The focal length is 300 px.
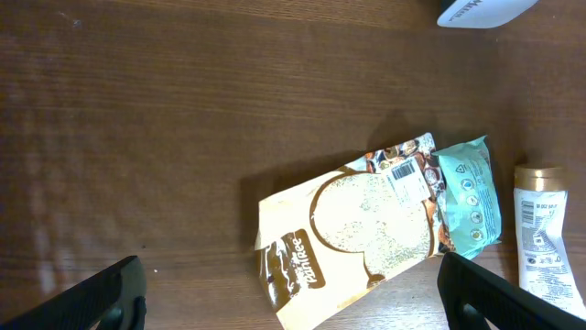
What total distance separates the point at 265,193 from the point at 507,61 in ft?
1.107

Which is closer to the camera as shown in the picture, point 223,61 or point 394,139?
point 223,61

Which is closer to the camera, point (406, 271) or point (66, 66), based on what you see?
point (66, 66)

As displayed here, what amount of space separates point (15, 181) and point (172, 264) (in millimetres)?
171

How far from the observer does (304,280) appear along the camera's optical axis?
31.5 cm

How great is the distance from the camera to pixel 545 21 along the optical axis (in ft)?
1.209

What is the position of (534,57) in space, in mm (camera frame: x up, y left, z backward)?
(136, -301, -369)

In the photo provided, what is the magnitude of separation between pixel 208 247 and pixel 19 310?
0.191m

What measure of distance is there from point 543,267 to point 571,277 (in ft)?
0.109

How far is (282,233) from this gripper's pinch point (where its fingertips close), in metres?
0.214

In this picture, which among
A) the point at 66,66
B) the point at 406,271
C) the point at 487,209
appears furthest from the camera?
the point at 406,271

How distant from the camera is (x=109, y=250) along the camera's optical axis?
30.4 cm

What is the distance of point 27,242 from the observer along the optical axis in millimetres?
291

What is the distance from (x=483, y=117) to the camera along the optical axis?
0.363 m

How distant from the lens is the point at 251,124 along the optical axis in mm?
319

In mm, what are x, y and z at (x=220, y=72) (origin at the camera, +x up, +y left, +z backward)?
(97, 78, -311)

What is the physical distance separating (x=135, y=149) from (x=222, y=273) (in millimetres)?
159

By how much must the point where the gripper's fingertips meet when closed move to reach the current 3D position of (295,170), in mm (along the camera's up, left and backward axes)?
(28, -2, -234)

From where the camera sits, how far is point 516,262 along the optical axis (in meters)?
0.383

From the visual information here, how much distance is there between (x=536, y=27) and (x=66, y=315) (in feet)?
1.665

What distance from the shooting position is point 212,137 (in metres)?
0.314

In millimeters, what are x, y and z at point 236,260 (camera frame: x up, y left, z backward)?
(-104, 63, -325)

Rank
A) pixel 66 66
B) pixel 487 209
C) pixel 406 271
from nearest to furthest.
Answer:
1. pixel 66 66
2. pixel 487 209
3. pixel 406 271

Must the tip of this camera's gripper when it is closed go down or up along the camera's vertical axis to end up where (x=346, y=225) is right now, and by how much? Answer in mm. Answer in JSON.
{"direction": "down", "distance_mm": 31}

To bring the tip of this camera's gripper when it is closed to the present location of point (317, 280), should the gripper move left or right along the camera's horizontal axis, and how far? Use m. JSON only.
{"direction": "right", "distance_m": 0.025}

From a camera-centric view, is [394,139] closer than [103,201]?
No

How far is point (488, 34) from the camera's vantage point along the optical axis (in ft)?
1.174
